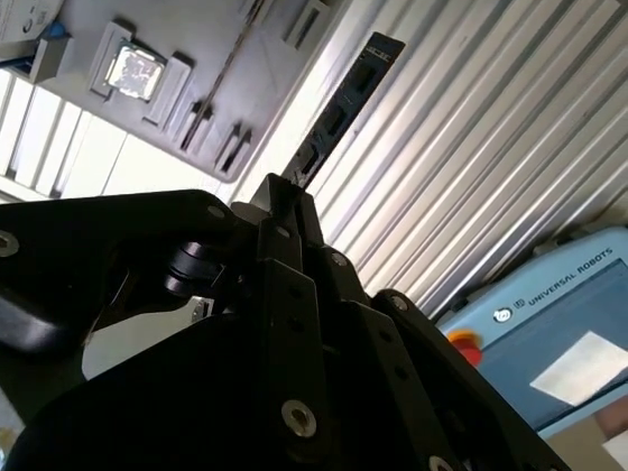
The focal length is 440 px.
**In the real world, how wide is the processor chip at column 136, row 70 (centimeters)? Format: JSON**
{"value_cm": 3.3}

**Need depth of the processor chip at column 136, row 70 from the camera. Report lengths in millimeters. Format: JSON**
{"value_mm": 325}

